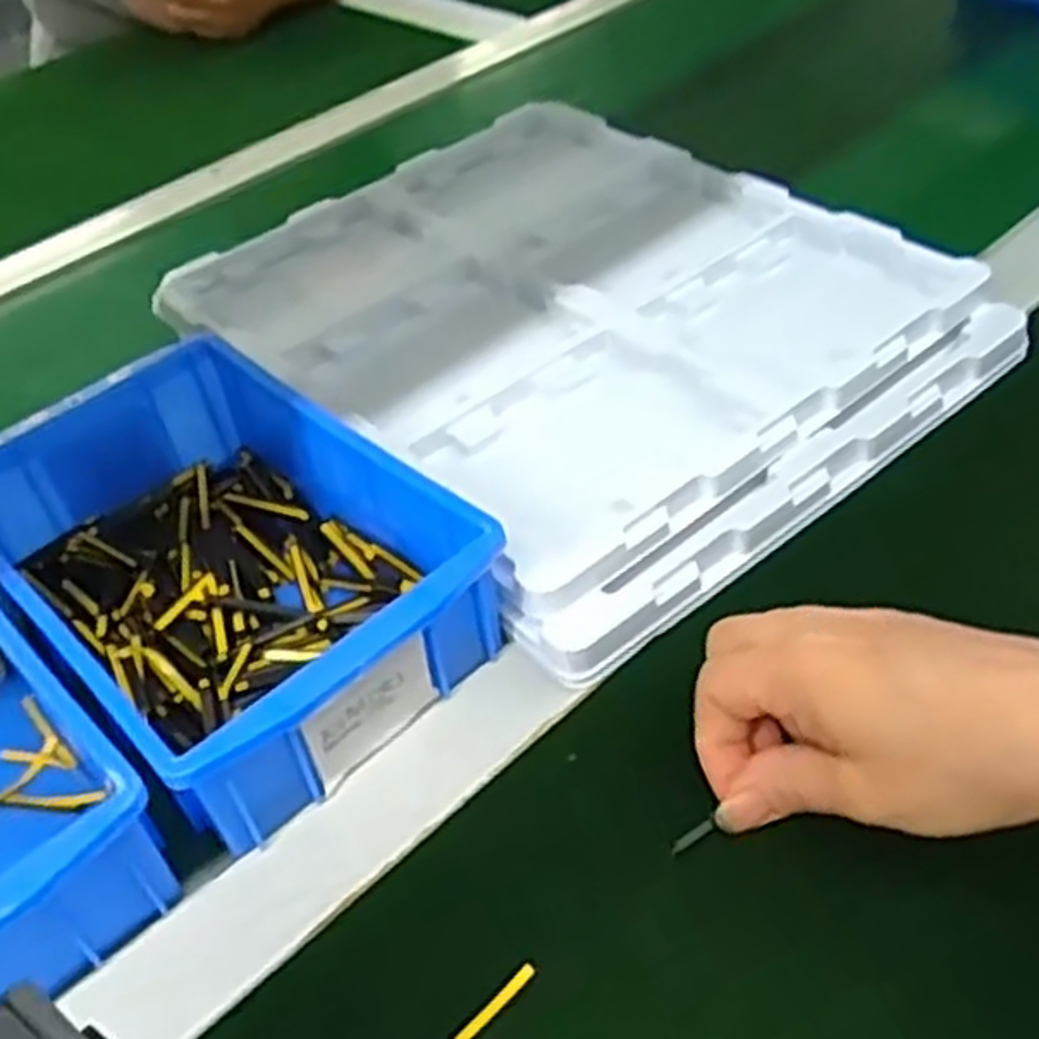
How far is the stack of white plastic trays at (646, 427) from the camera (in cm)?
55.3
